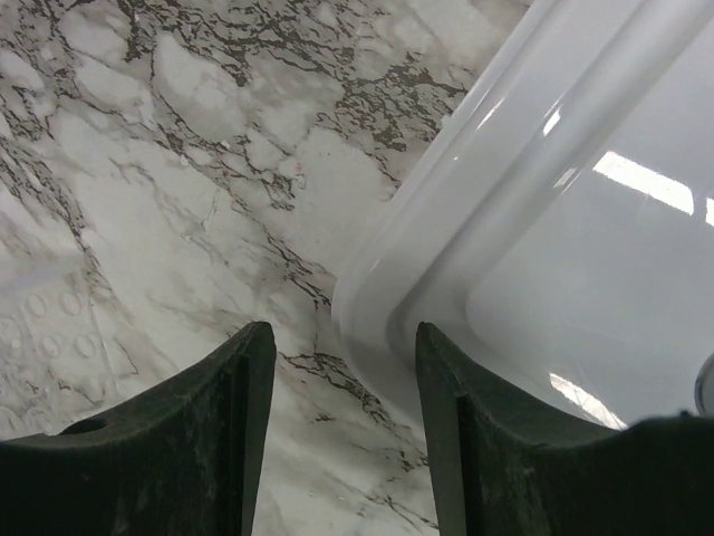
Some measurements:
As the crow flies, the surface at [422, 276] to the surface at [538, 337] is 3.7 cm.
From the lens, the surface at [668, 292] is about 12.1 cm away.
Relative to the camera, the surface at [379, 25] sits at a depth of 13.7 cm.
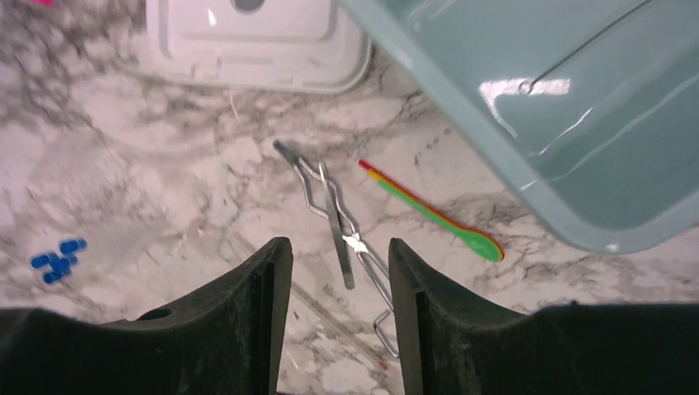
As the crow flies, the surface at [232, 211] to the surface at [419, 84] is 25.9 cm.
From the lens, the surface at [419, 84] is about 15.8 cm away.
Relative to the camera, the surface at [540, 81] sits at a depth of 26.9 cm.
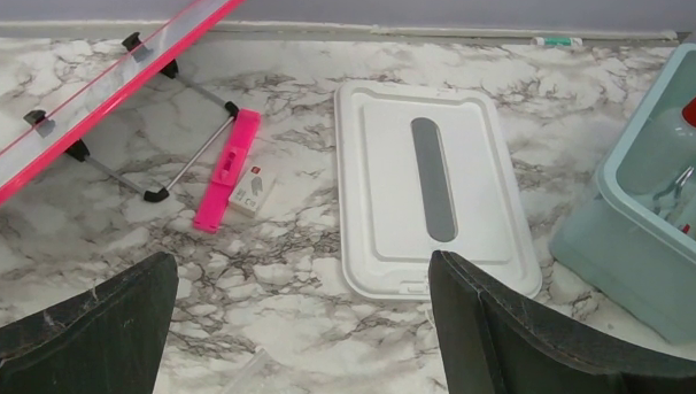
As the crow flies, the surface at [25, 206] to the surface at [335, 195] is 31.6 cm.
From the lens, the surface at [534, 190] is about 61.1 cm away.
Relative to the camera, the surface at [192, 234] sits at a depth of 49.7 cm.
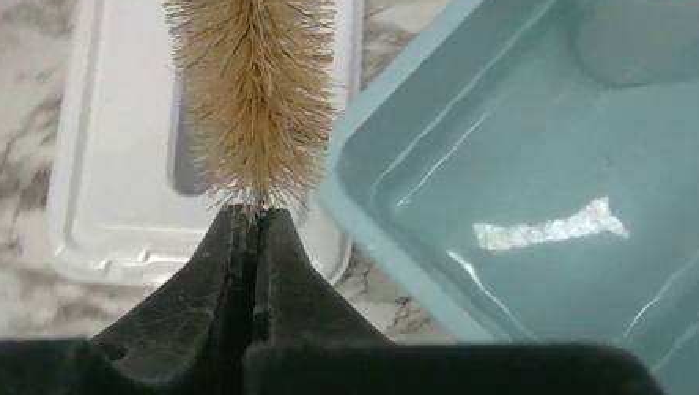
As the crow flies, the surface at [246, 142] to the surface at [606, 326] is 35.3 cm.
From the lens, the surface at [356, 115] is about 31.8 cm away.
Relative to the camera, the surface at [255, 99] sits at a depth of 13.1 cm.
